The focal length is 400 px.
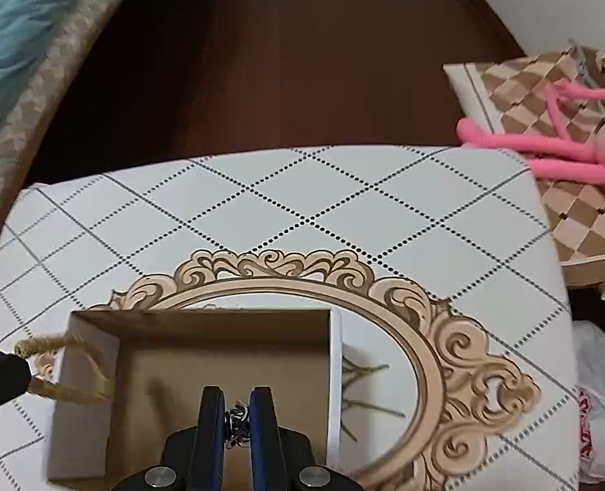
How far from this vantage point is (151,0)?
149.9 cm

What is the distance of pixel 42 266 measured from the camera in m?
0.336

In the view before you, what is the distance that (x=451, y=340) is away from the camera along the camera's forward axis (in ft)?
0.874

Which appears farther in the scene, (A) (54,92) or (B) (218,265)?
(A) (54,92)

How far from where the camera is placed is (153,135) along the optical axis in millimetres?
1034

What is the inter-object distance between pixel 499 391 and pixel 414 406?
65 mm

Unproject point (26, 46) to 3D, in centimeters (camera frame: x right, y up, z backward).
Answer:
(-44.5, 36.7, -49.8)

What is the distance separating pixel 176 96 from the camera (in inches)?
43.45

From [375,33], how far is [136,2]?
3.792 ft

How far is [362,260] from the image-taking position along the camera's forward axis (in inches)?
11.89

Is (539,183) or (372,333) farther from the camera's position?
(539,183)

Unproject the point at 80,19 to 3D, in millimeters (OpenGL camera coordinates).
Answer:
(-436, 503, -648)

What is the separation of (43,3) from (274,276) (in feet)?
2.314

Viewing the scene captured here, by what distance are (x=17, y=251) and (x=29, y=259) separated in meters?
0.027

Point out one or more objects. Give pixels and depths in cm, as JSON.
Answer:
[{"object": "tablecloth", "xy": [303, 208], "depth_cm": 32.9}]

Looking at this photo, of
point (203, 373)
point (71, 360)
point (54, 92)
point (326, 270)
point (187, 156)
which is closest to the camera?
point (71, 360)

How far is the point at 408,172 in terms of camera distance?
336 mm

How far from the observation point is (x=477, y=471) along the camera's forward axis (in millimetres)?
221
